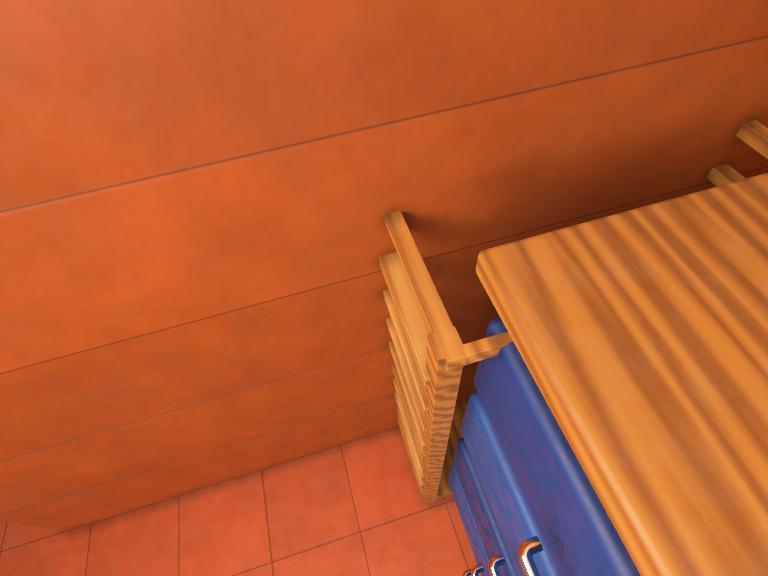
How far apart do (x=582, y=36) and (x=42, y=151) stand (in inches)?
28.94

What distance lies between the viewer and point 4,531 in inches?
62.38

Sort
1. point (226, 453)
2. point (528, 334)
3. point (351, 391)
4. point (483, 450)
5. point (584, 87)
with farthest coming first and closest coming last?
point (226, 453)
point (351, 391)
point (483, 450)
point (584, 87)
point (528, 334)

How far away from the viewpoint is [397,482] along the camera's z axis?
159.8 centimetres

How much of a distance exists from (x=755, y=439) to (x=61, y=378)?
1.128 m

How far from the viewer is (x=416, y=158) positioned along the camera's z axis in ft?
2.271

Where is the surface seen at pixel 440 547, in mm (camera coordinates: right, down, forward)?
(196, 899, 1467)

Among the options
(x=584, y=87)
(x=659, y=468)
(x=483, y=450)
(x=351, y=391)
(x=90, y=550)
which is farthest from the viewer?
(x=90, y=550)

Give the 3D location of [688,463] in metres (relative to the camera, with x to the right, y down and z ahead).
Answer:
(0.298, 0.172, 0.414)

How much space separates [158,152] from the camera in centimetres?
56.3

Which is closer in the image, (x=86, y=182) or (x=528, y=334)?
(x=528, y=334)

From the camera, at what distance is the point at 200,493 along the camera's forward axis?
5.312ft

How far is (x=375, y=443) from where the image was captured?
1.687 m

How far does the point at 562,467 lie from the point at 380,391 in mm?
921

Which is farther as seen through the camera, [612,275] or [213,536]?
[213,536]

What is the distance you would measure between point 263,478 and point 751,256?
1.634m

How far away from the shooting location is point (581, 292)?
53.8 centimetres

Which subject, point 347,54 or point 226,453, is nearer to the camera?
point 347,54

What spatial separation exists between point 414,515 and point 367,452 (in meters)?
0.283

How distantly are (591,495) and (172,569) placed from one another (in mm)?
1581

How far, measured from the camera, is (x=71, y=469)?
119.9 centimetres

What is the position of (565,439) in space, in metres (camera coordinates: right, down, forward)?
(0.223, 0.186, 0.521)

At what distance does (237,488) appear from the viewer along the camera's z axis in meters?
1.621
